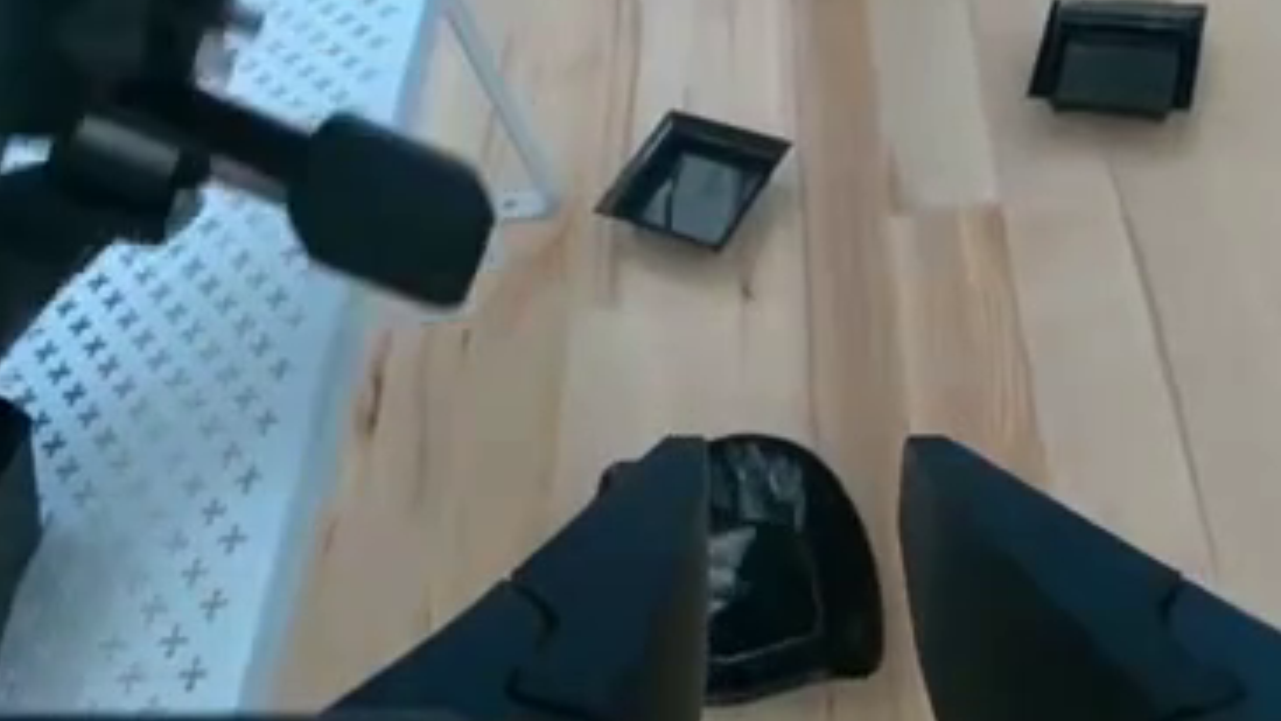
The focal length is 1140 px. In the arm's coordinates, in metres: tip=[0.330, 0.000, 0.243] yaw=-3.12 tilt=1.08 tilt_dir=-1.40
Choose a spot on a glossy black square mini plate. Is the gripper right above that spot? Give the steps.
Glossy black square mini plate: pixel (694, 176)
Where the gripper would land: below the image
Gap right in the image ~ -0.079 m
Gap up in the image ~ 0.303 m
Image right, in the arm's axes = (cos(yaw), sin(yaw)) = (cos(-3.12), sin(-3.12)) = (-1.000, -0.022)
Image up, in the arm's axes = (-sin(yaw), cos(yaw)) = (0.022, -1.000)
Move = gap right * image right + gap up * image up = -0.079 * (-1.000, -0.022) + 0.303 * (0.022, -1.000) = (0.086, -0.301) m
New position = tip + move = (0.330, 0.000) + (0.086, -0.301) = (0.416, -0.301) m
Distance to move = sqrt(0.086**2 + (-0.301)**2) = 0.313 m
Lined up (within 0.02 m)? 0.313 >= 0.02, so no
